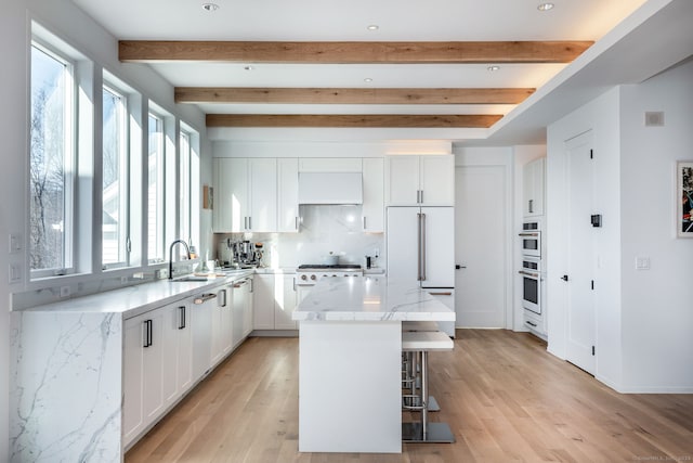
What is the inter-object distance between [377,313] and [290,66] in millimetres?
2648

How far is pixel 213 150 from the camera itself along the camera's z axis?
243 inches

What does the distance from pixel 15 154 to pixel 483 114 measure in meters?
4.97

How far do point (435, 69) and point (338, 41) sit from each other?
1.09 metres

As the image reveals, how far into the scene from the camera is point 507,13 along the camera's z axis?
315 cm

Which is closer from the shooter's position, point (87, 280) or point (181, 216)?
point (87, 280)

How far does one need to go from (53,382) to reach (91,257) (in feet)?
3.19

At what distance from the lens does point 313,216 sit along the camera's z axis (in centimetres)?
647

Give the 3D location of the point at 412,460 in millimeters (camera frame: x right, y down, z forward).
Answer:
(373, 1301, 2652)

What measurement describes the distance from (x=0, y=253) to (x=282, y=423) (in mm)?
1975

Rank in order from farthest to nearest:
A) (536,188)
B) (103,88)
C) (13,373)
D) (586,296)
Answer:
(536,188), (586,296), (103,88), (13,373)

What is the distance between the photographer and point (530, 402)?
3.60 meters

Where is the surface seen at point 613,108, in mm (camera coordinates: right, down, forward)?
(2270, -1041, 3961)

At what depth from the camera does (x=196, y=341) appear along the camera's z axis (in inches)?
151

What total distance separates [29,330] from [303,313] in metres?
1.47

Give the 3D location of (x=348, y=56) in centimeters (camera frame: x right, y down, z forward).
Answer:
(1, -135, 360)

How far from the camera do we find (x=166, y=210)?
4746 millimetres

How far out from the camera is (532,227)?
602 cm

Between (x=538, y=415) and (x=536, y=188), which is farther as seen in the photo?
(x=536, y=188)

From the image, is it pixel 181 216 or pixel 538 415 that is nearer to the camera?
pixel 538 415

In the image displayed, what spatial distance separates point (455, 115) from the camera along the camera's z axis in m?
5.95

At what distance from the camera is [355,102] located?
4844 millimetres

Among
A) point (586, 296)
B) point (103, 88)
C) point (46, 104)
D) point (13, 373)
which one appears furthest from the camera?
point (586, 296)
